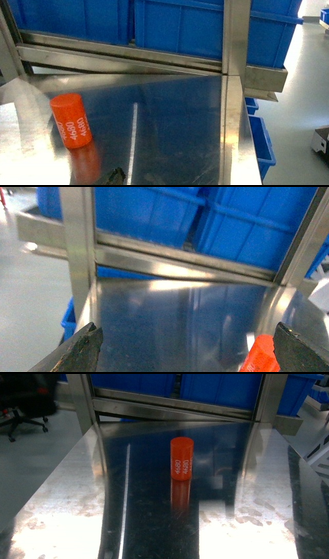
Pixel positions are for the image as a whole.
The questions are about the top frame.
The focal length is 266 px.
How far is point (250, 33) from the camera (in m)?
0.752
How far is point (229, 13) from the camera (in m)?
0.647
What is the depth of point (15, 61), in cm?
73.2
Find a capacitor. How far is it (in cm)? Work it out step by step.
Pixel: (72, 120)
Endpoints: (63, 93), (80, 147)
Size in pixels = sqrt((80 - 63)^2 + (147 - 93)^2) = 57 px
Actual size ≈ 9.4 cm
Depth = focal length * actual size / size in pixels = 266 * 9.4 / 57 = 43.9 cm
